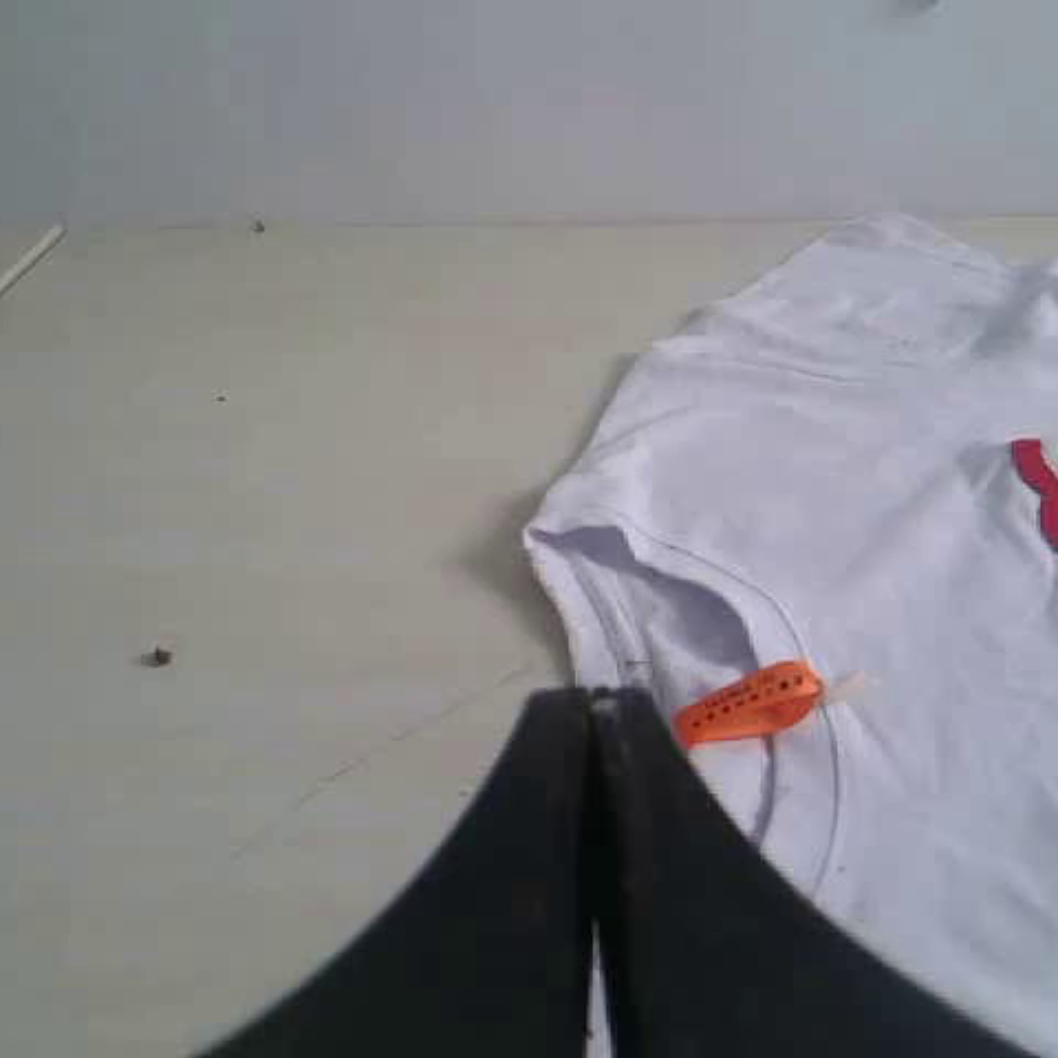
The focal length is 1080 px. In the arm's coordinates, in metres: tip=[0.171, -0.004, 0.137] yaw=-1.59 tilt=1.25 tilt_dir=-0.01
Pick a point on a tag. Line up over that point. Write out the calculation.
Tag: pixel (752, 702)
Where the gripper would land: below the image
Gap right in the image ≈ 0.050 m
Gap up in the image ≈ 0.140 m
Image right, in the arm's axes = (cos(yaw), sin(yaw)) = (cos(-1.59), sin(-1.59)) = (-0.019, -1.000)
Image up, in the arm's axes = (-sin(yaw), cos(yaw)) = (1.000, -0.019)
Move = gap right × image right + gap up × image up = 0.050 × (-0.019, -1.000) + 0.140 × (1.000, -0.019) = (0.139, -0.053) m
Target = tip + move = (0.171, -0.004) + (0.139, -0.053) = (0.310, -0.057) m
Length of the move = √(0.139² + (-0.053)²) = 0.149 m
Lined up to begin with (within 0.02 m)? 0.149 ≥ 0.02, so no
